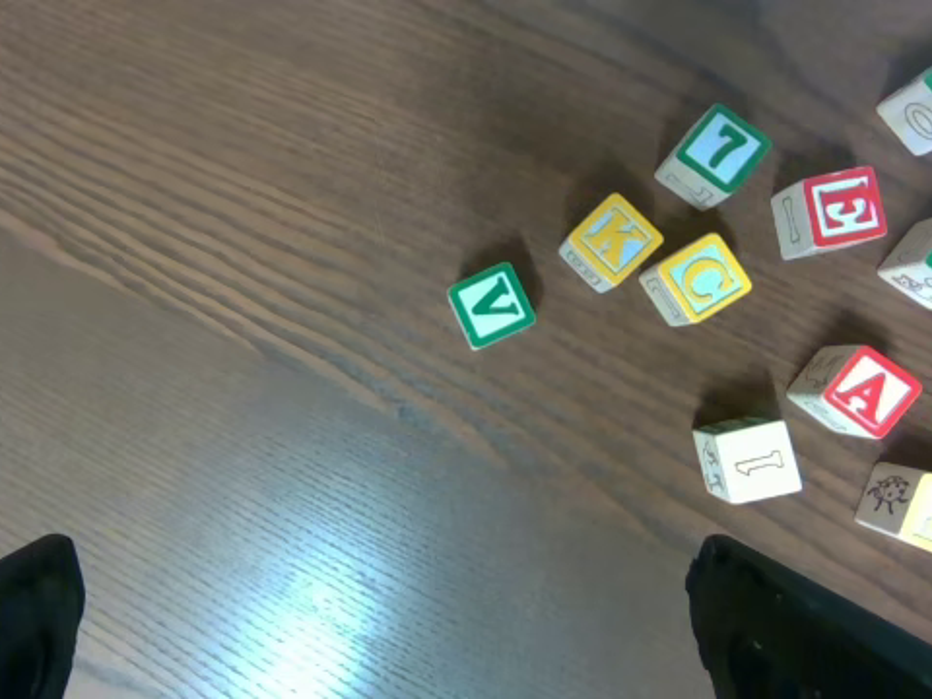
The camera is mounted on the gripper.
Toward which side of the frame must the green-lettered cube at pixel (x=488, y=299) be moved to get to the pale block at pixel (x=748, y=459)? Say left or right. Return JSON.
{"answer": "right"}
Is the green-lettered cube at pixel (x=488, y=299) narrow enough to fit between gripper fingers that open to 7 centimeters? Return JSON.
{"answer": true}
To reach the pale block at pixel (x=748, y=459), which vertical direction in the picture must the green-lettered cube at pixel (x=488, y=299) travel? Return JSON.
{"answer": "down"}
